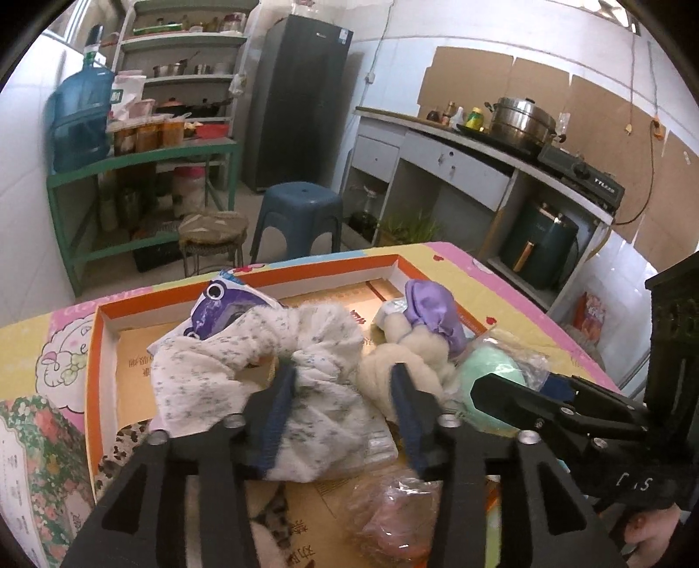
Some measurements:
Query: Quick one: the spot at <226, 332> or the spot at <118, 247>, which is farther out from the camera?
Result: the spot at <118, 247>
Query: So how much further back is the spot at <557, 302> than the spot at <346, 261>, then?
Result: 38.3 centimetres
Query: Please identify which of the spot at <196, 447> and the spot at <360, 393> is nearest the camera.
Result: the spot at <196, 447>
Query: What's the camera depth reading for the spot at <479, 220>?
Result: 106.0 centimetres
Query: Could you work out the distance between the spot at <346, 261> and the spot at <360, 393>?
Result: 15.2 centimetres
